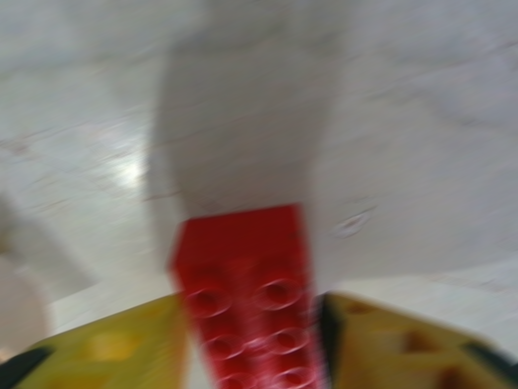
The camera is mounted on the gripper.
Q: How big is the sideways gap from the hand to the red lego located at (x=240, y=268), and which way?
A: Best guess: 0.3 cm left.
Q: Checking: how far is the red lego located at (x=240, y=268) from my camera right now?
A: The red lego located at (x=240, y=268) sits about 7.6 cm away.
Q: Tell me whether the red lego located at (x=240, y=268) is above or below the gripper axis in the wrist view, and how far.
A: 2.2 cm up relative to the gripper axis.
